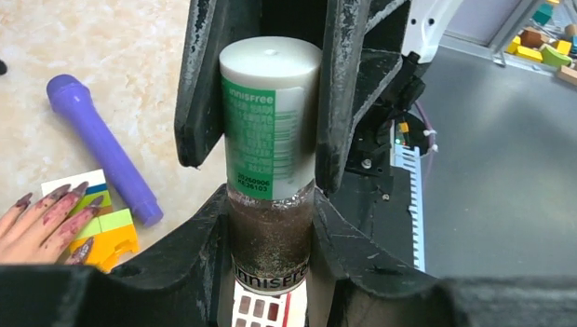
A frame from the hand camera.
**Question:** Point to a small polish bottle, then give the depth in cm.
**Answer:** (270, 234), 10cm

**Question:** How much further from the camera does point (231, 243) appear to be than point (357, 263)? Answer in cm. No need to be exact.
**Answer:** ~3cm

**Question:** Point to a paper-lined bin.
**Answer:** There isn't a paper-lined bin in this view.

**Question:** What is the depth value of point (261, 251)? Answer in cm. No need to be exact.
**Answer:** ~10cm

